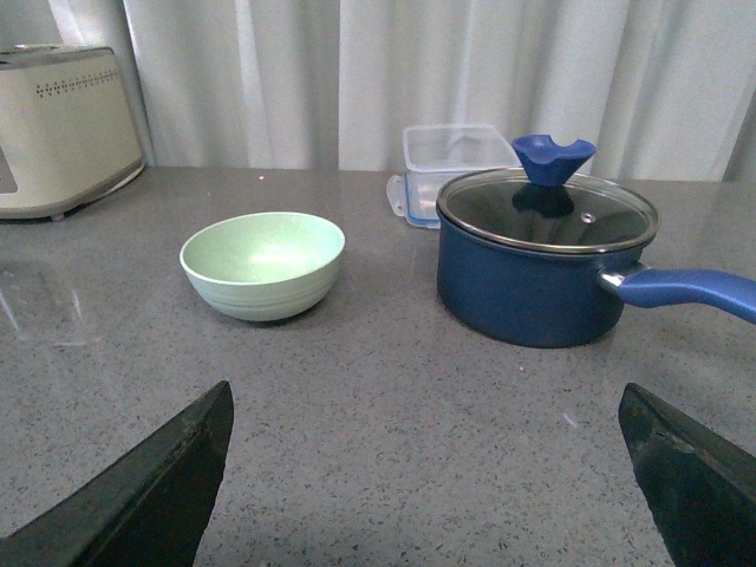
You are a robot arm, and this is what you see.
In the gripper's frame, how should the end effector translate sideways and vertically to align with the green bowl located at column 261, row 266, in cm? 12.0 left, 13.5 down
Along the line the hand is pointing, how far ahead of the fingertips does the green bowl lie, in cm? 32.1
